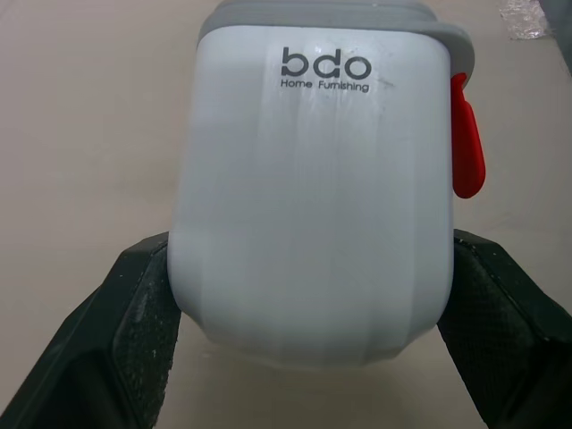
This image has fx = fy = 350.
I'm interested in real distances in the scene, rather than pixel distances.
Measure the spot at [457, 172] to the spot at [133, 363], straight line. Reply in plain English.
Just about 8.5 centimetres.
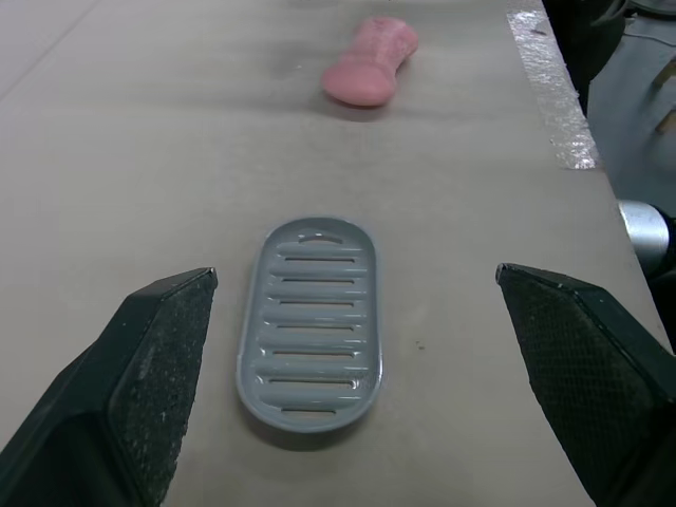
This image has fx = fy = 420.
Measure the spot at [172, 316] to the spot at [192, 335], straight line. Reply in plain English.
Just about 1.2 centimetres.
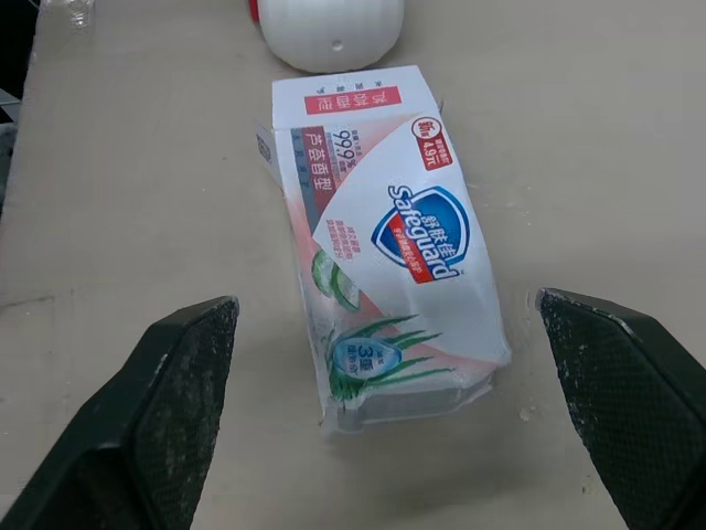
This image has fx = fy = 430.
Measure the spot at [179, 258] to the spot at [410, 477], straight line. Reply in plain English.
Just about 10.7 centimetres.
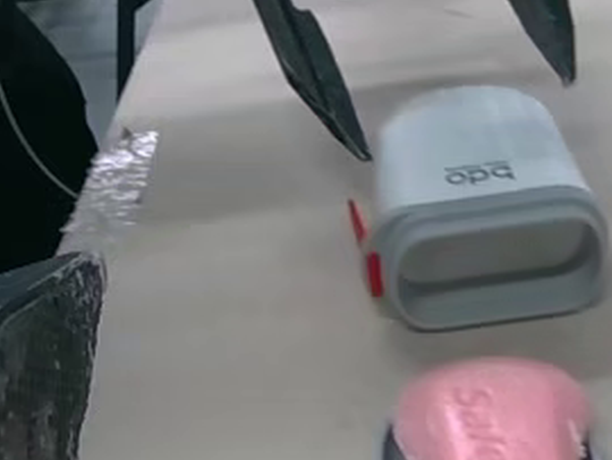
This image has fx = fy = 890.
Measure the spot at [132, 245] to the spot at [270, 239], straight line. Reply in plain English.
Just about 5.1 centimetres.
